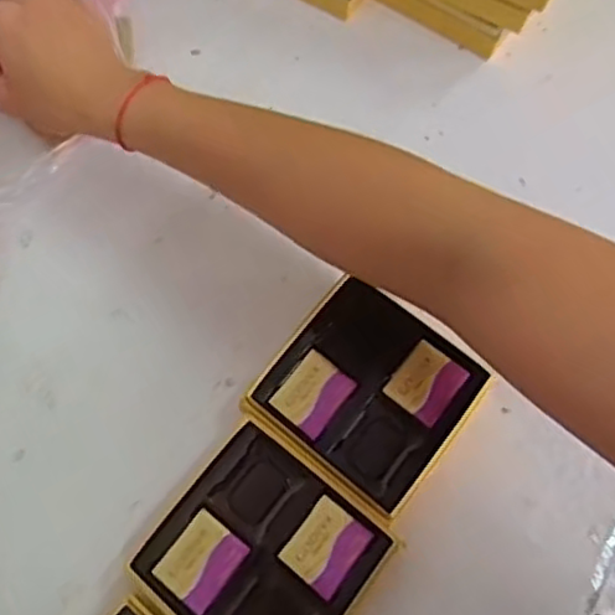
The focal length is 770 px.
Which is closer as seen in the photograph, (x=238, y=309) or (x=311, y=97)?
(x=238, y=309)

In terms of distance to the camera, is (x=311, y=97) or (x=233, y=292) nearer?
(x=233, y=292)

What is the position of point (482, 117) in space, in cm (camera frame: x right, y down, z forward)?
(11.7, -12.9, 51.9)

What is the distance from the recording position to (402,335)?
45.9 centimetres

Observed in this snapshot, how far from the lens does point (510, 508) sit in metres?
0.432

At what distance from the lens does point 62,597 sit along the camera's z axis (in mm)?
399

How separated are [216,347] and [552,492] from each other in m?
0.198

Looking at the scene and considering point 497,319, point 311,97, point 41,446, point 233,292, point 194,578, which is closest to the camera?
point 497,319

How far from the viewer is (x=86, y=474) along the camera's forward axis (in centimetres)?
42.4

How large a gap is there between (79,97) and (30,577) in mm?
256

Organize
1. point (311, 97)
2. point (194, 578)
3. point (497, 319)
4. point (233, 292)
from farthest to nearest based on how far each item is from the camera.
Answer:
point (311, 97)
point (233, 292)
point (194, 578)
point (497, 319)

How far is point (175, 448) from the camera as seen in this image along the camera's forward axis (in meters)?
0.434

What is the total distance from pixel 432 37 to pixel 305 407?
28.6 cm

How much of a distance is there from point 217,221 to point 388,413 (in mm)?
160

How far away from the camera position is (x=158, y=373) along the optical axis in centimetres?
44.9

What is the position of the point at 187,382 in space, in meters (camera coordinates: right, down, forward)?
(-0.070, 0.042, 0.448)

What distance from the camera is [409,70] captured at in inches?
20.78

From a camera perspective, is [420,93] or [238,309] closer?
[238,309]

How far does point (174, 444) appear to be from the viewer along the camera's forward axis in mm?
435

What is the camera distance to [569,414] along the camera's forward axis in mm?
323

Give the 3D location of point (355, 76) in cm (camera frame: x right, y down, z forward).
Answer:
(3.3, -16.0, 52.3)

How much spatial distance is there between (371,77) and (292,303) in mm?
175

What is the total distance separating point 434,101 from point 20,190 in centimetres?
28.0
